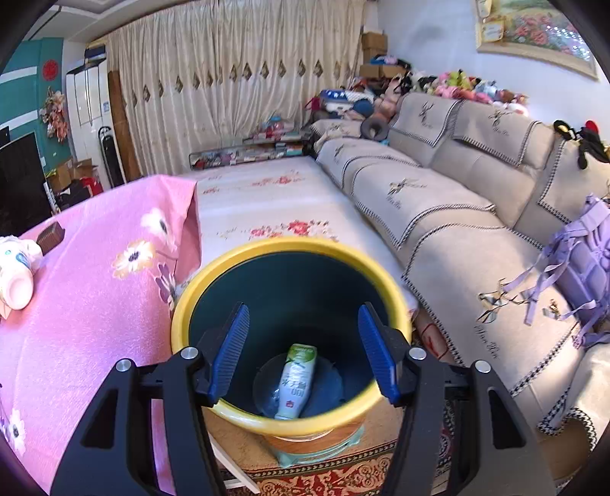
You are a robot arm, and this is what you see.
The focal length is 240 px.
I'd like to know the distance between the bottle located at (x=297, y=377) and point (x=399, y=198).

Approx. 81.2 cm

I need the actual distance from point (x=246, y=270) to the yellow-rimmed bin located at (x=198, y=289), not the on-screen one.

Approx. 7.0 cm

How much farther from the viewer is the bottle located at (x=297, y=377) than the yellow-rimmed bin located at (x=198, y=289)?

Approx. 8.8 cm

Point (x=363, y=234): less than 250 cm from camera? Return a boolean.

True

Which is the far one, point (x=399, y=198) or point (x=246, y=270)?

Point (x=399, y=198)

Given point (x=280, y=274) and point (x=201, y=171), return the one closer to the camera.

Point (x=280, y=274)

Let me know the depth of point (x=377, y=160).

Approx. 125.0 cm

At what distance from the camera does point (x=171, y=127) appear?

Approx. 211.5 cm

